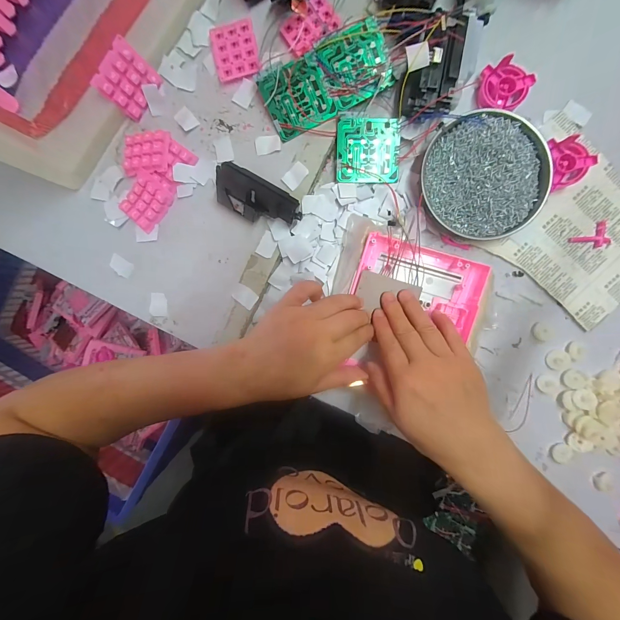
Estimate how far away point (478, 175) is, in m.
0.30
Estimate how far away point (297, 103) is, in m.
0.31
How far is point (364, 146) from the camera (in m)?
0.32
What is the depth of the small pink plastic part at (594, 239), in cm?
32.0
